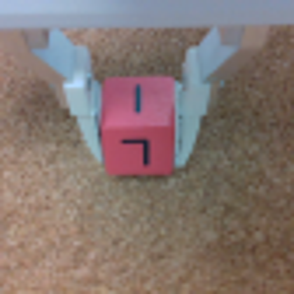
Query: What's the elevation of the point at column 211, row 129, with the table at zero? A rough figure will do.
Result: 0 centimeters
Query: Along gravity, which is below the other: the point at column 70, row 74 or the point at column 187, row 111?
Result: The point at column 187, row 111
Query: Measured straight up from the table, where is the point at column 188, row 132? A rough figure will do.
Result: 3 centimeters
